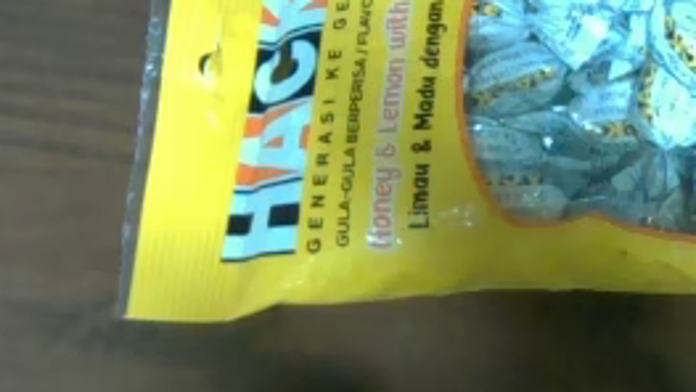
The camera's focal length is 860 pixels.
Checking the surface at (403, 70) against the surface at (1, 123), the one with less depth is the surface at (403, 70).
